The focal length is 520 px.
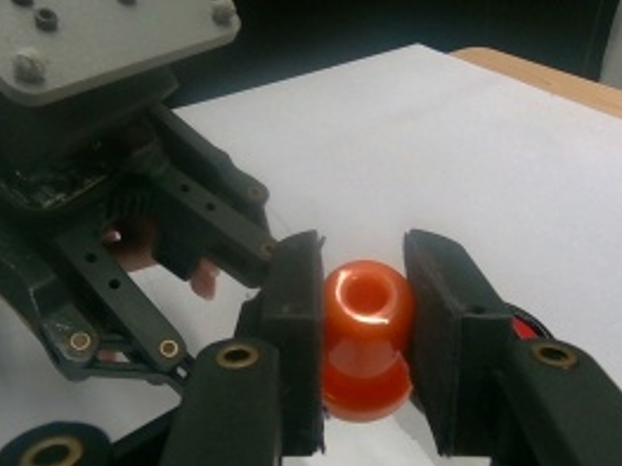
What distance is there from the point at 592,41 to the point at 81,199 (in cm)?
175.9

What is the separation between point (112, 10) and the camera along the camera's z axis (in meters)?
0.115

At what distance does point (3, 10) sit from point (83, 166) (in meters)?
0.052

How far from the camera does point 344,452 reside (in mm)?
207

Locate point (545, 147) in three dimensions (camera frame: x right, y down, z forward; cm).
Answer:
(17.9, -6.5, 39.1)

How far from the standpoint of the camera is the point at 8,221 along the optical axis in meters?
0.137

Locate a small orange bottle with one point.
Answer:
(365, 337)

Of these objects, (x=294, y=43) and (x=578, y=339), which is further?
(x=294, y=43)

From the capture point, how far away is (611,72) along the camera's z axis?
163.9 centimetres

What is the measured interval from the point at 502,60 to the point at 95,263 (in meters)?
0.578

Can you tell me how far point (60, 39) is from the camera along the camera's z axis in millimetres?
106

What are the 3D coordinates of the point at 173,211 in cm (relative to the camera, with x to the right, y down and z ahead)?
(-4.4, -0.7, 16.8)

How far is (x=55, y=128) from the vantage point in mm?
118

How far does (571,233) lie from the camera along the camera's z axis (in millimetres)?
306

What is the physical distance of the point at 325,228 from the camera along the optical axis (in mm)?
332

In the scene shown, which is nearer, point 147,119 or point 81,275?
point 81,275

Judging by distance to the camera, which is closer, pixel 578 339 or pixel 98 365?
pixel 98 365

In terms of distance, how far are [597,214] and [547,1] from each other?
4.005 ft
